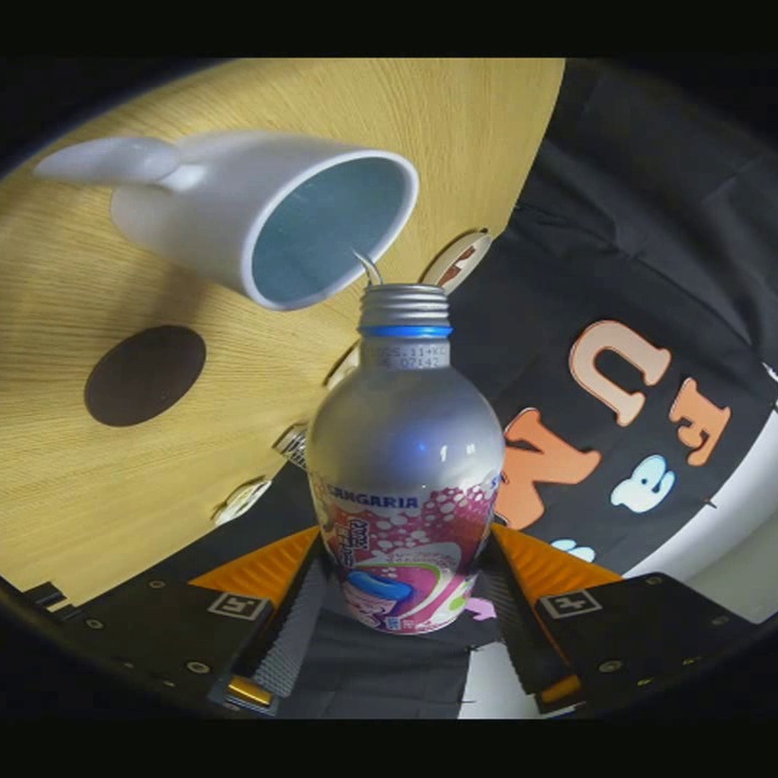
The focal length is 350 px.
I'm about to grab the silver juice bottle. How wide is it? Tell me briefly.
Roughly 2.3 inches.
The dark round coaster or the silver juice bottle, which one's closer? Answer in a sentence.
I'd say the silver juice bottle.
